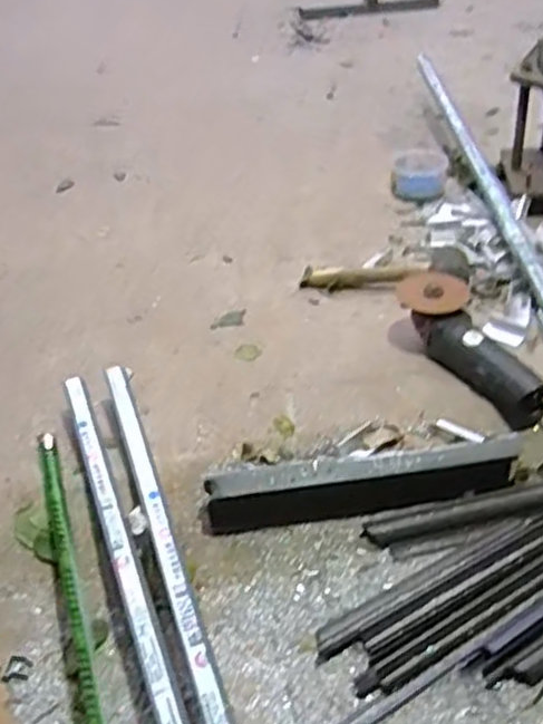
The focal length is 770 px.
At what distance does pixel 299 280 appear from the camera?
134.5cm

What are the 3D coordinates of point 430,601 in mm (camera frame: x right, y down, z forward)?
(177, 266, 844)

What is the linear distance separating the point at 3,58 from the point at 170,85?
57.6cm

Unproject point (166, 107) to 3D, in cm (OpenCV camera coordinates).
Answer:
(-28.4, -69.2, 212.9)

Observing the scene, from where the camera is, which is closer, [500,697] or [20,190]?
[500,697]

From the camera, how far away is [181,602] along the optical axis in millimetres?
800

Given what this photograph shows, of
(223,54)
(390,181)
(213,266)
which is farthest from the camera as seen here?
(223,54)

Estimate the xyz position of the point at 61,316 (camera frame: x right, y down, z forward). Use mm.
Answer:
(-343, -75, 1284)

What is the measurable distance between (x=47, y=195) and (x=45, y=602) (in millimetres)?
1038

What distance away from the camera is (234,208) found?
62.55 inches

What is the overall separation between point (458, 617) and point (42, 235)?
3.587ft

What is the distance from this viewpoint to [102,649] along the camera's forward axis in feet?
2.763

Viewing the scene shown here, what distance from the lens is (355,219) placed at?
151.9 centimetres

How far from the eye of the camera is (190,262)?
4.660 ft

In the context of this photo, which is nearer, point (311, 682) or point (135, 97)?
point (311, 682)

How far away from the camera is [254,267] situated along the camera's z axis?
1395 millimetres

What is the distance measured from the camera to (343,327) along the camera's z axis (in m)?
1.210

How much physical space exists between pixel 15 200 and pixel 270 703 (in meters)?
1.245

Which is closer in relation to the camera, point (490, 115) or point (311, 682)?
point (311, 682)

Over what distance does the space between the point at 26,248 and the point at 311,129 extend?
0.795 metres

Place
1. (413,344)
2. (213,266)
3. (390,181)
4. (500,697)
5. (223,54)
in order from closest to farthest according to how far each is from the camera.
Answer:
(500,697) → (413,344) → (213,266) → (390,181) → (223,54)

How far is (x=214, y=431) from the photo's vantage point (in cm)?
102.1

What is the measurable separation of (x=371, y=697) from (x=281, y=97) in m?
1.736
